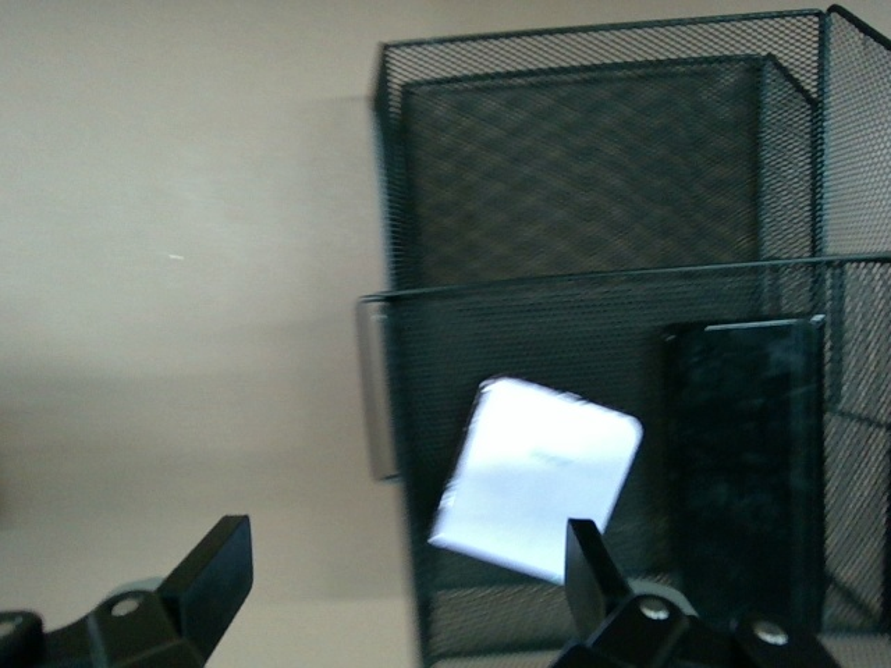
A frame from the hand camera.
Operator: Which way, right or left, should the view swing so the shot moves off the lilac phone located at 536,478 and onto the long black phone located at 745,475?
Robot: right
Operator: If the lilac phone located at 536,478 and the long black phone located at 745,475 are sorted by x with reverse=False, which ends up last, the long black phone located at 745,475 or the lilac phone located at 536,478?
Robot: the long black phone
